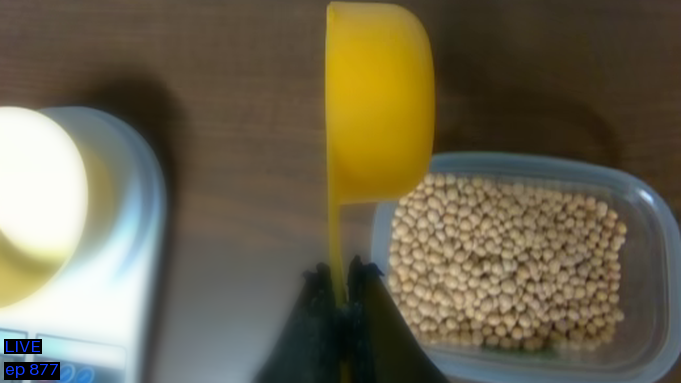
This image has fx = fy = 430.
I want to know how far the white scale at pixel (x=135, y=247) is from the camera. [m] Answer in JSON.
{"result_m": 0.29}
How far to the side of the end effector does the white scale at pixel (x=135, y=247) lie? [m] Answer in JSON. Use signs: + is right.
{"right_m": -0.13}
